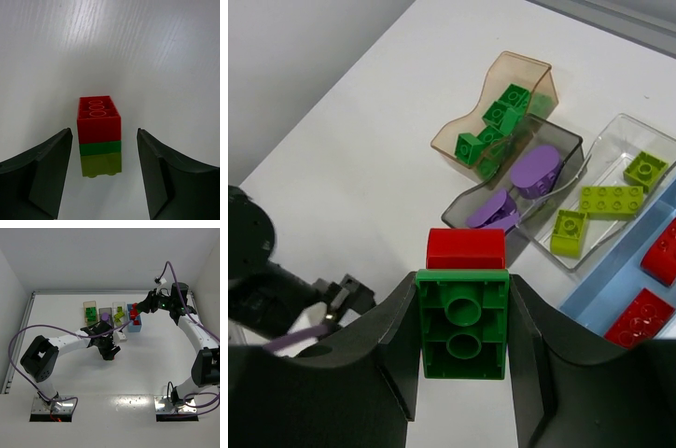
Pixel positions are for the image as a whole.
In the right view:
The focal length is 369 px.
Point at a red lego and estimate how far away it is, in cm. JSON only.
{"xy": [465, 248], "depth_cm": 14.7}
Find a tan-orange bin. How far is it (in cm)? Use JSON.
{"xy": [520, 58], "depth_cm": 46.0}
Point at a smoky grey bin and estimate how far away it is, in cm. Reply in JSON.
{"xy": [466, 201], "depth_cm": 42.9}
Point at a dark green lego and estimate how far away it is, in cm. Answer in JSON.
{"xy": [462, 350], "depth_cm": 13.7}
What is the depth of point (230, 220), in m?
0.23
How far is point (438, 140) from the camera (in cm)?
47.2
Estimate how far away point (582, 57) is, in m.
0.50
